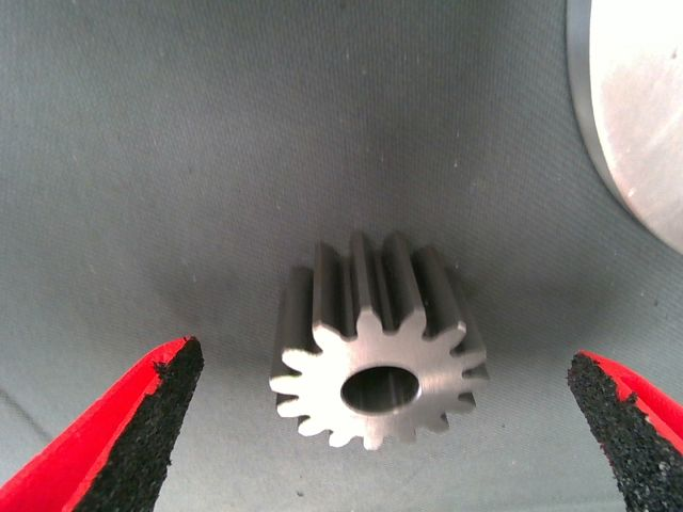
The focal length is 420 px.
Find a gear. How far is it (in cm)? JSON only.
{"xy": [376, 357], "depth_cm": 7.3}
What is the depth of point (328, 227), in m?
0.087
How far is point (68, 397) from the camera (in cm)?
11.4
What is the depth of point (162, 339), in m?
0.103
